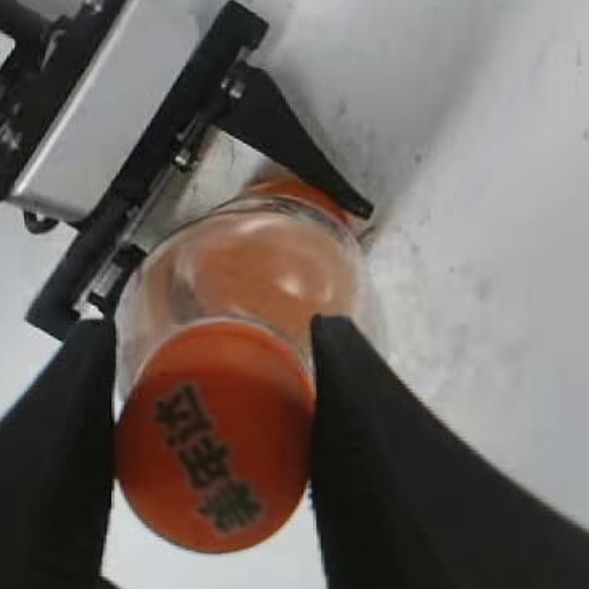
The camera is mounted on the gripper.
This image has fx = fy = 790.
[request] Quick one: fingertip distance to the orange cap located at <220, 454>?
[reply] about 20 millimetres
